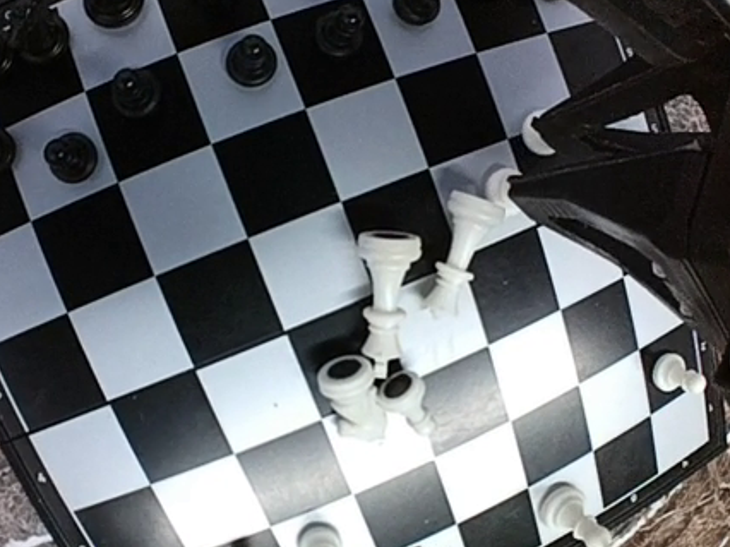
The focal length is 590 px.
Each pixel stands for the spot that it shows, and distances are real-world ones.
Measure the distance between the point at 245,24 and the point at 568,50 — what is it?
0.382 ft

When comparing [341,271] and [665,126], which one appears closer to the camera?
[341,271]

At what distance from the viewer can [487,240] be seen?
0.20 meters

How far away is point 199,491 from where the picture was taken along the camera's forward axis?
0.19 m

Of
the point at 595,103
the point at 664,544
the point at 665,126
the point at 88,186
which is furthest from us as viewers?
the point at 664,544

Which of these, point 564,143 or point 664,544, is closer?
point 564,143

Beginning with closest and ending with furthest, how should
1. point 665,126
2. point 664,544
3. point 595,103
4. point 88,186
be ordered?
1. point 595,103
2. point 88,186
3. point 665,126
4. point 664,544

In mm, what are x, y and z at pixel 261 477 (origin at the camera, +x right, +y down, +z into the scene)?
(-34, 69, 190)

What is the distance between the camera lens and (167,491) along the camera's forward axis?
183 mm

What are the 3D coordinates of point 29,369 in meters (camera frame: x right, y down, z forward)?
(-0.109, 0.032, 0.169)

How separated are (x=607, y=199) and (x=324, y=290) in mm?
96

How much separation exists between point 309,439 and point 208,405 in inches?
1.41

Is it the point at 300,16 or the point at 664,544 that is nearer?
the point at 300,16

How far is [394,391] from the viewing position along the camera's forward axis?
18.7 centimetres

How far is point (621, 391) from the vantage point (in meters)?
0.22

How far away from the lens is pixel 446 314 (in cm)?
19.6

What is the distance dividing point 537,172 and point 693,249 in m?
0.07

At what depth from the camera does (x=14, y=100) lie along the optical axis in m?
0.16

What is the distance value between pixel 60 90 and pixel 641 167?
0.17 metres

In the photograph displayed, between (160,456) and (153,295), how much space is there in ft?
0.18

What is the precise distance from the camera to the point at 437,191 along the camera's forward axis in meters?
0.19

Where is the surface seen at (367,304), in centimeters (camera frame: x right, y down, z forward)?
(0.1, 1.0, 19.2)

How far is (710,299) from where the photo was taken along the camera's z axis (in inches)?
4.14
